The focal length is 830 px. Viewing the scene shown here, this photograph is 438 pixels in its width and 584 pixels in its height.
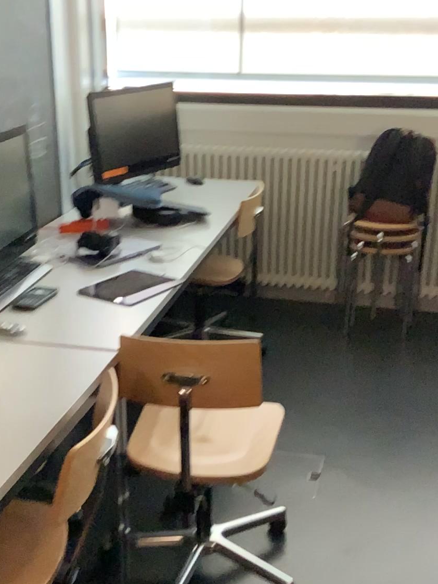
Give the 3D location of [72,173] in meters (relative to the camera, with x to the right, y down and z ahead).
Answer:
(-0.62, -0.50, 3.51)

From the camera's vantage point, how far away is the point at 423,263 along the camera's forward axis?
440 cm

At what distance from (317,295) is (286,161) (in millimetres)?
730

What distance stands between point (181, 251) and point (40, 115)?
808mm

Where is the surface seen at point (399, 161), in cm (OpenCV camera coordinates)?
(87, -62, 403)

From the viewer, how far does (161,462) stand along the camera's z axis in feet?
7.28

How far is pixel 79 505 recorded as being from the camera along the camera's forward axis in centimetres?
242

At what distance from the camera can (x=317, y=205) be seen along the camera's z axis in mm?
4383

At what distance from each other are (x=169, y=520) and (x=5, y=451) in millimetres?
1102

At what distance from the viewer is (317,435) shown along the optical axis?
317 cm

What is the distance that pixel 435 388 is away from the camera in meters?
3.57

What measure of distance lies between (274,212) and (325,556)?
2331 mm

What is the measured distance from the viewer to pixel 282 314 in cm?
443

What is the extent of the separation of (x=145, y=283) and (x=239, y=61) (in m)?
2.31

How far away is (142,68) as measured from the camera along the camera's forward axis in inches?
176

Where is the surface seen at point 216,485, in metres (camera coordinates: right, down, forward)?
(-0.01, 0.53, 2.24)

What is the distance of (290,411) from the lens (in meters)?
3.37
